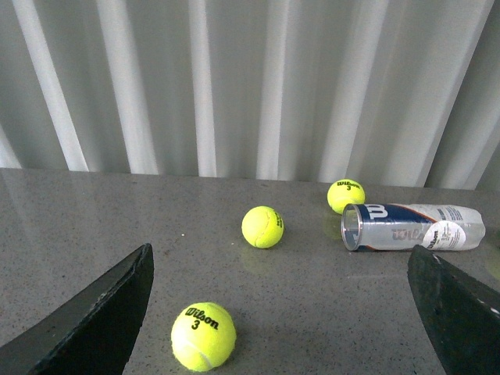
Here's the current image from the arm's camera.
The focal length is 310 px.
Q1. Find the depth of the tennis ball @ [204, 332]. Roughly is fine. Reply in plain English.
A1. That's 0.31 meters.

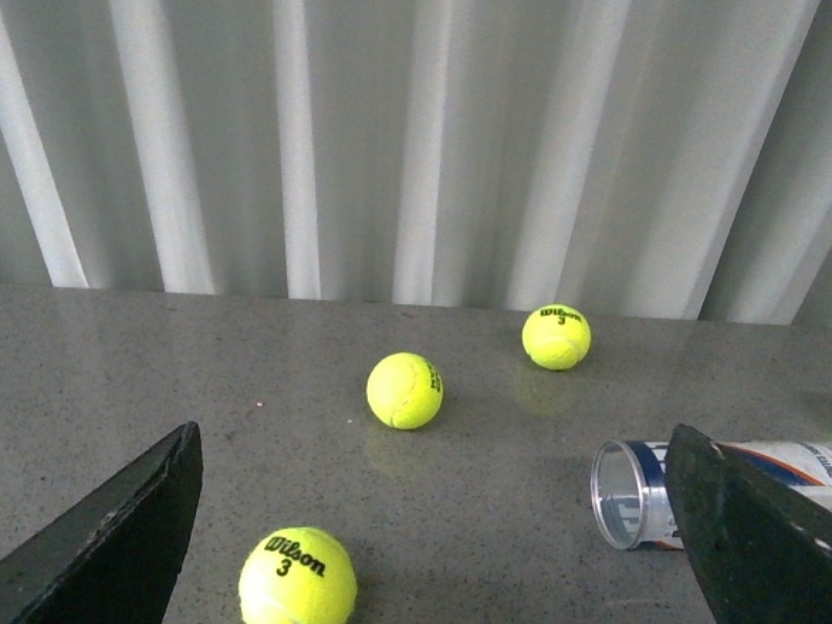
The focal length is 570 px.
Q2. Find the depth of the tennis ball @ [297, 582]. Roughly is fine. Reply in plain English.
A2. That's 0.31 meters.

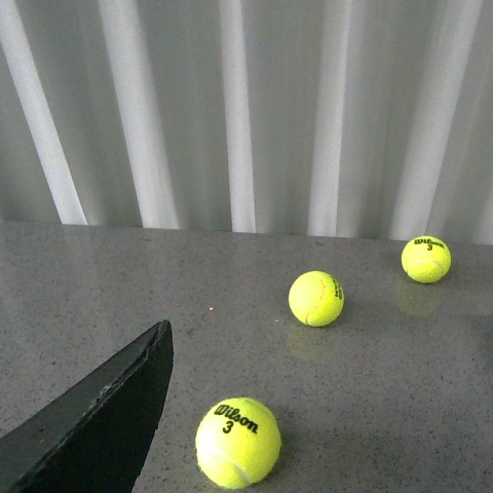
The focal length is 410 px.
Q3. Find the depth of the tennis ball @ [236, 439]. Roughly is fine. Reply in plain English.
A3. That's 0.31 meters.

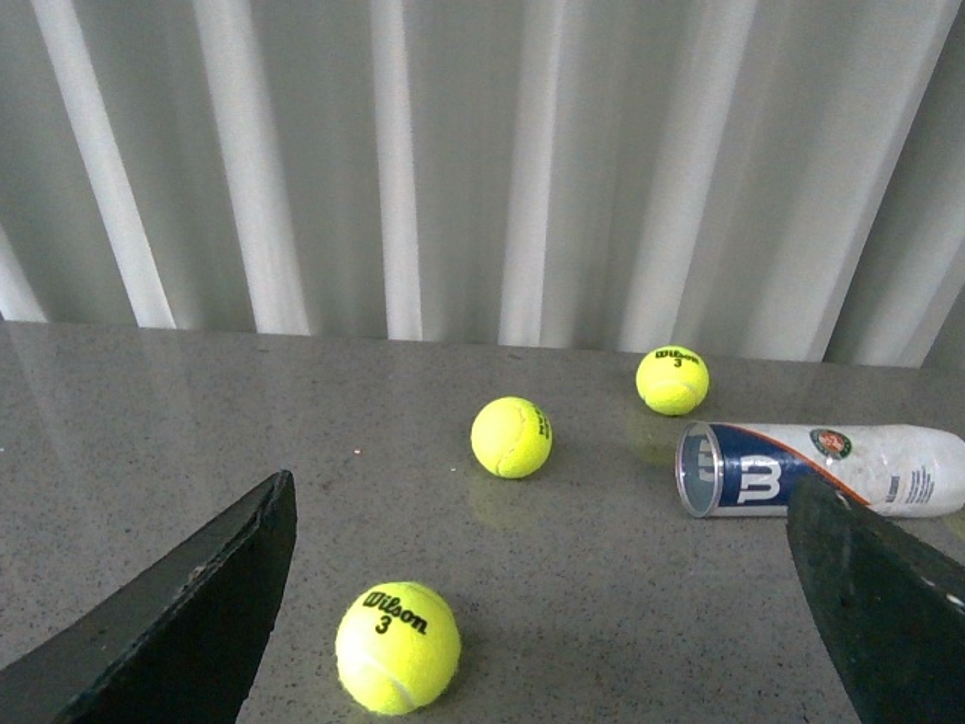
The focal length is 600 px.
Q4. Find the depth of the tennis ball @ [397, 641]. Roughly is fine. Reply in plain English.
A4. That's 0.31 meters.

